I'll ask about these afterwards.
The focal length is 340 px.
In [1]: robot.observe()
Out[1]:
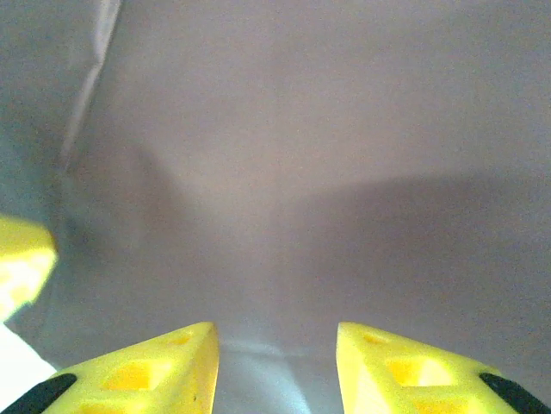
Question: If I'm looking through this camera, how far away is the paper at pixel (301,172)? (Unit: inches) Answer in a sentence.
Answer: The camera sees the paper at pixel (301,172) at a depth of 6.0 inches.

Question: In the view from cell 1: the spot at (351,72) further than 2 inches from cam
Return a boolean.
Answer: true

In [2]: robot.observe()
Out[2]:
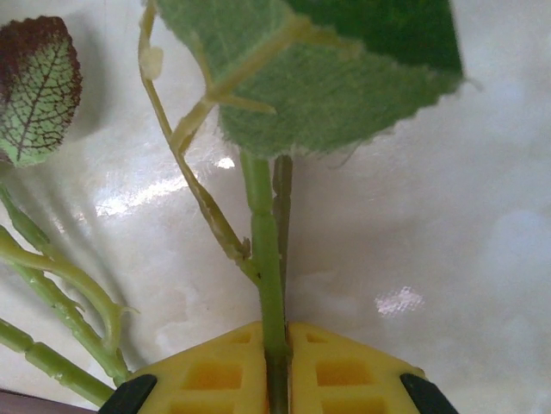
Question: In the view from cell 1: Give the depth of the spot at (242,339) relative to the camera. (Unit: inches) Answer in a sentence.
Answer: The camera's distance to the spot at (242,339) comes out to 7.6 inches.

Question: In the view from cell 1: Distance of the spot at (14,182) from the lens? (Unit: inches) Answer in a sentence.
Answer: The z-distance from the camera to the spot at (14,182) is 9.9 inches.

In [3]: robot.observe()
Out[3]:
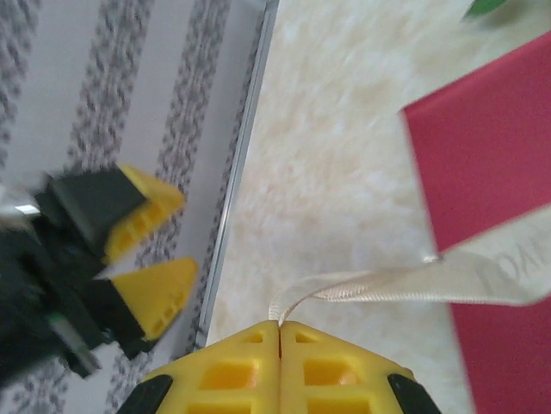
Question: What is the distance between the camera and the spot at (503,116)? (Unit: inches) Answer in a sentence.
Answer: From where the picture was taken, the spot at (503,116) is about 10.9 inches away.

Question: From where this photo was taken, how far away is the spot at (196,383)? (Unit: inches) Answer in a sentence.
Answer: Seen from the camera, the spot at (196,383) lies at a depth of 2.5 inches.

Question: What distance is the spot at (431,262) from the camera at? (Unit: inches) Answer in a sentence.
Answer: The spot at (431,262) is at a depth of 13.1 inches.

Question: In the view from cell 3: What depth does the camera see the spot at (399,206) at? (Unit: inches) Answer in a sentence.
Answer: In camera coordinates, the spot at (399,206) has a depth of 14.4 inches.

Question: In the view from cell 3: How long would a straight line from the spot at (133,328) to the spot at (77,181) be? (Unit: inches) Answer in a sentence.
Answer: Between the spot at (133,328) and the spot at (77,181), the distance is 4.1 inches.

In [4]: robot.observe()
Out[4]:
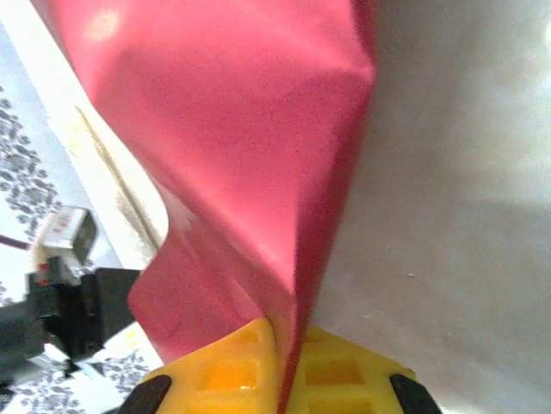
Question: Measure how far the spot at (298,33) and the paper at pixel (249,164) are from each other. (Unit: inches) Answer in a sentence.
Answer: The estimated distance from the paper at pixel (249,164) to the spot at (298,33) is 1.4 inches.

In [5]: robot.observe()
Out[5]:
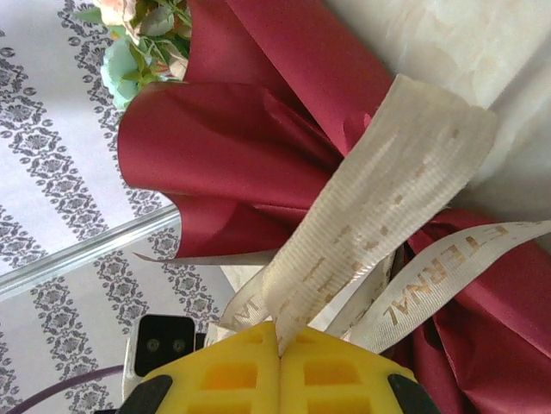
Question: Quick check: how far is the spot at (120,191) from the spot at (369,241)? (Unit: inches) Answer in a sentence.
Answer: The segment joining the spot at (120,191) and the spot at (369,241) has a length of 29.7 inches.

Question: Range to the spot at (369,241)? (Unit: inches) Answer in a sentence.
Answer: The z-distance from the camera to the spot at (369,241) is 2.7 inches.

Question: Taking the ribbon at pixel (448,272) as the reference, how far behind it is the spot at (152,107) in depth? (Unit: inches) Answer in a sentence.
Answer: The distance from the camera to the spot at (152,107) minus the distance to the ribbon at pixel (448,272) comes out to 1.3 inches.

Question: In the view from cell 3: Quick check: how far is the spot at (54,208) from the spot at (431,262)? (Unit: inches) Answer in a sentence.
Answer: A string stretched from the spot at (54,208) to the spot at (431,262) would measure 12.4 inches.

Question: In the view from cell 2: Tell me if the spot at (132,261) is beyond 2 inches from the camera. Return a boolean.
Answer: true

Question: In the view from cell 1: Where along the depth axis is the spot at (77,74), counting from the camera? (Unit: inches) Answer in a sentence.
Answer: From the lens, the spot at (77,74) is about 7.6 inches away.

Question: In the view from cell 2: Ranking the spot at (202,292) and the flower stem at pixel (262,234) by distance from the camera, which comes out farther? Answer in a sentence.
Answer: Comparing the spot at (202,292) with the flower stem at pixel (262,234), the object at greater depth is the spot at (202,292).

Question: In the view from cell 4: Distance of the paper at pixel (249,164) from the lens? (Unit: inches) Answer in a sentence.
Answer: The distance from the camera to the paper at pixel (249,164) is 3.9 inches.

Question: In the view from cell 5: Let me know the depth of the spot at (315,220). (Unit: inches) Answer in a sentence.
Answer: The distance between the lens and the spot at (315,220) is 2.8 inches.

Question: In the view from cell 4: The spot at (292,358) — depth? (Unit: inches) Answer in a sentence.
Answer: The estimated depth of the spot at (292,358) from the camera is 2.7 inches.

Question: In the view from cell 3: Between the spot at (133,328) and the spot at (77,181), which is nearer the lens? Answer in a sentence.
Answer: When the spot at (77,181) and the spot at (133,328) are compared by distance to the camera, the closer is the spot at (77,181).

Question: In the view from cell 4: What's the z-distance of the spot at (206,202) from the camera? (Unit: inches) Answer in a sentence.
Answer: Measured from the camera, the spot at (206,202) is 4.5 inches away.

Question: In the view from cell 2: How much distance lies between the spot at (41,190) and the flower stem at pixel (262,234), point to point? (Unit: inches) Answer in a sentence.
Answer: The 3D distance between the spot at (41,190) and the flower stem at pixel (262,234) comes to 2.3 inches.

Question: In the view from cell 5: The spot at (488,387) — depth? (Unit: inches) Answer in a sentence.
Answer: The z-distance from the camera to the spot at (488,387) is 5.0 inches.

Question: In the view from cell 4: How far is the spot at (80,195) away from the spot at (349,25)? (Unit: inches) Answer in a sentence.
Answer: From the spot at (80,195) to the spot at (349,25) it is 26.1 inches.

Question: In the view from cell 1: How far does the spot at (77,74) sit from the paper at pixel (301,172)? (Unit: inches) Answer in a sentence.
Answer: The 3D distance between the paper at pixel (301,172) and the spot at (77,74) comes to 5.8 inches.

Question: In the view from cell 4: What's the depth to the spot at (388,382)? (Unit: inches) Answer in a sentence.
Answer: The camera depth at the spot at (388,382) is 2.4 inches.

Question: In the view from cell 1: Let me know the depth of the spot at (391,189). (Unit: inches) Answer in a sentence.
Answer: The camera is separated from the spot at (391,189) by 5.4 inches.

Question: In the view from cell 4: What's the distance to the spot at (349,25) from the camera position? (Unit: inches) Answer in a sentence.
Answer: Relative to the camera, the spot at (349,25) sits at a depth of 2.7 inches.

